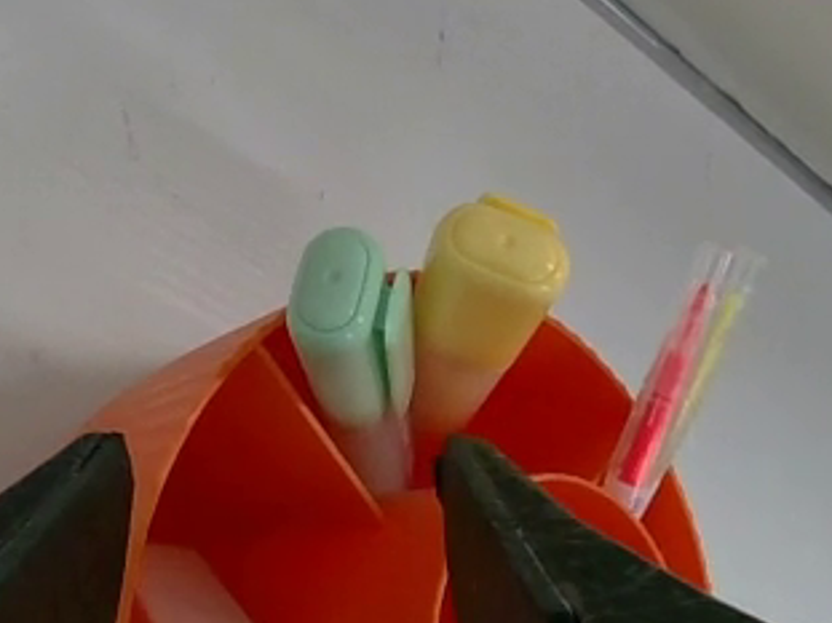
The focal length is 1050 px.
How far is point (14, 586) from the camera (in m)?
0.095
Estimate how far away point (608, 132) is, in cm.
41.2
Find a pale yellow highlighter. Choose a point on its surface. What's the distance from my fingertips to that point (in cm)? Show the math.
Where the fingertips would meet: at (284, 455), depth ≈ 14.9 cm
Pale yellow highlighter: at (493, 274), depth ≈ 17.8 cm
Forward = object depth − fingertip depth = 17.8 − 14.9 = 2.9 cm
Right of the fingertips ≈ 3.4 cm
Down from the fingertips ≈ -2.8 cm
Total distance = √(forward² + right² + down²) = √(2.9² + 3.4² + (-2.8)²) = 5.3 cm
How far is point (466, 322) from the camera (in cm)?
18.5
